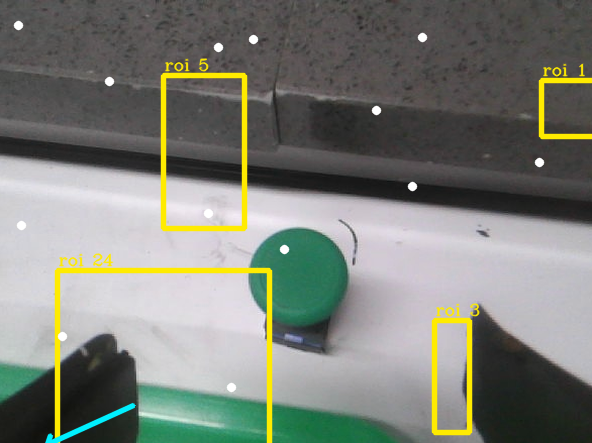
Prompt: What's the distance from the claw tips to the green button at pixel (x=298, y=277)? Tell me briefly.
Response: Roughly 72 millimeters.

